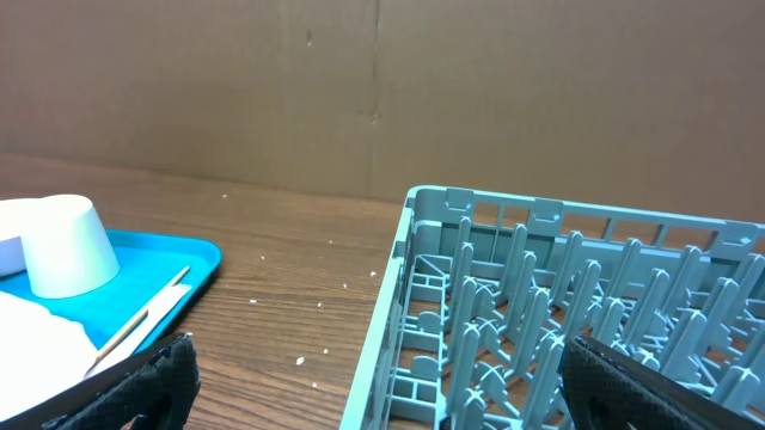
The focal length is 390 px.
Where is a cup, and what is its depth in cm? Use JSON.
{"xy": [69, 257], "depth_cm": 37.2}
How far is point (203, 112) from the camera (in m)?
0.647
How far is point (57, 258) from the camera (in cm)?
36.9
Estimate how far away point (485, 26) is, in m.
0.515
